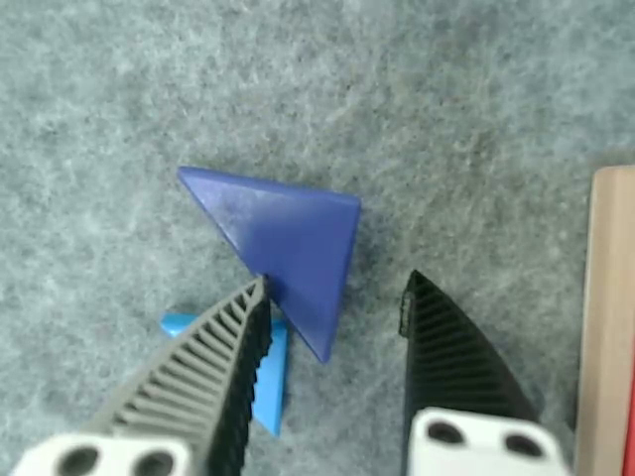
The distance between the lens and pixel (222, 428) is 74 mm.
The depth of pixel (440, 26) is 106 mm.
From where the picture was taken, the dark blue plastic triangle at (289, 244) is about 107 mm away.
The scene depth at pixel (533, 253) is 118 mm.
By my estimate, pixel (374, 92) is 109 mm from the camera.
The range from the camera to pixel (435, 339) is 94 mm.
